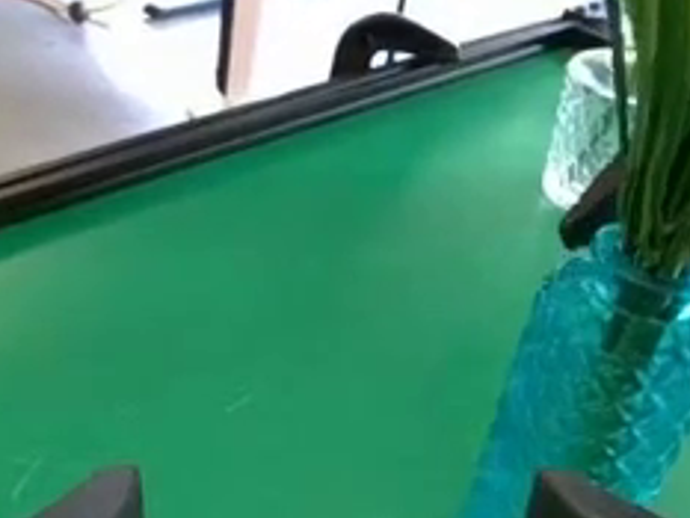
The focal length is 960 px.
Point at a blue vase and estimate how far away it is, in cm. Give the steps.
Pixel: (602, 401)
Endpoints: (501, 395), (673, 461)
Span in the image = sqrt((673 - 501)^2 + (461 - 395)^2) = 184 px
Real span: about 5.1 cm
Depth = focal length * real span / span in the image = 960 * 5.1 / 184 = 26.6 cm
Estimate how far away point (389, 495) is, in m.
0.365
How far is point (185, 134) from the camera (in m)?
0.539
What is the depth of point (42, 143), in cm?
230.6
